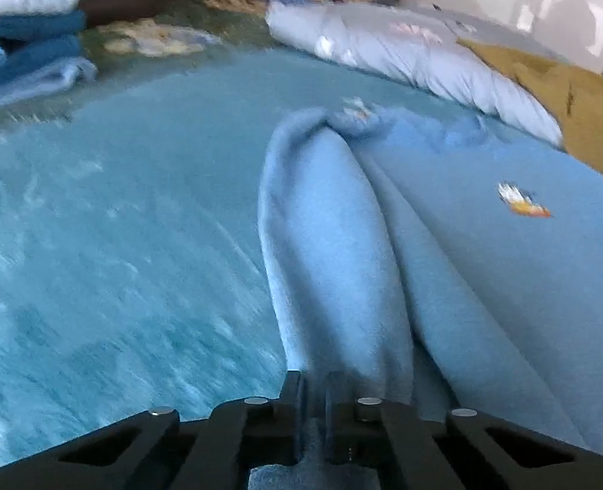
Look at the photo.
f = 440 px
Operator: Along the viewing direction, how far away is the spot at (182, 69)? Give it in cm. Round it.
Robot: 52 cm
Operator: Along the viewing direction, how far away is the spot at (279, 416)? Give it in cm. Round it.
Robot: 10 cm
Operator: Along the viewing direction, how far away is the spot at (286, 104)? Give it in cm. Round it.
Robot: 46 cm
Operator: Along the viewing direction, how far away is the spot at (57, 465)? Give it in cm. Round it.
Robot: 6 cm
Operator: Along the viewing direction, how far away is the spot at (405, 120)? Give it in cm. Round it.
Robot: 40 cm
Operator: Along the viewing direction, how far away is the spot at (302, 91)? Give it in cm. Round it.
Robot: 51 cm
